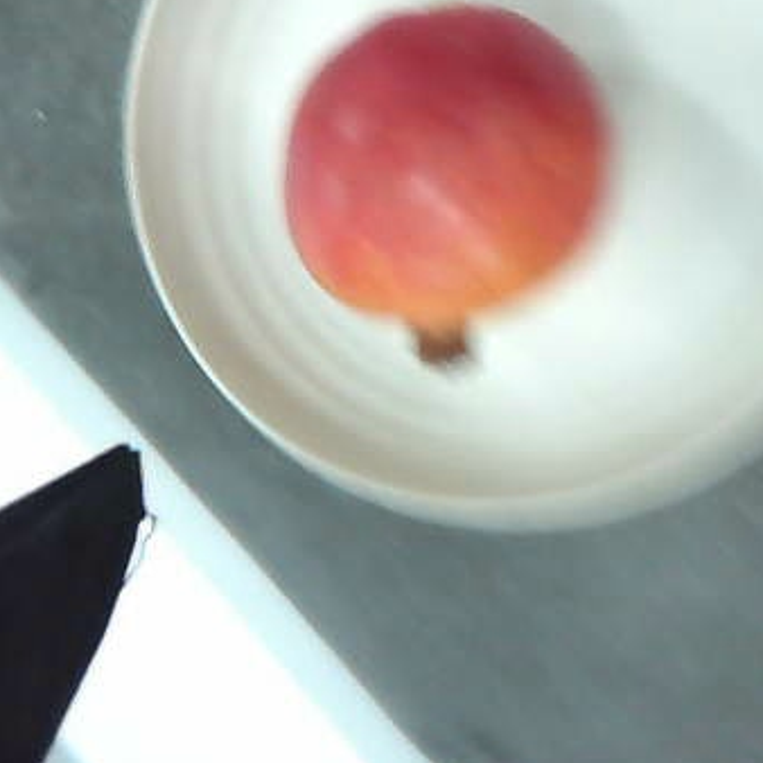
Would a 0.03m slot accommodate the pomegranate widthwise? No.
Quick one: depth of the pomegranate (metres)? Tell me briefly. From the viewpoint of this photo, the pomegranate is 0.213m away.
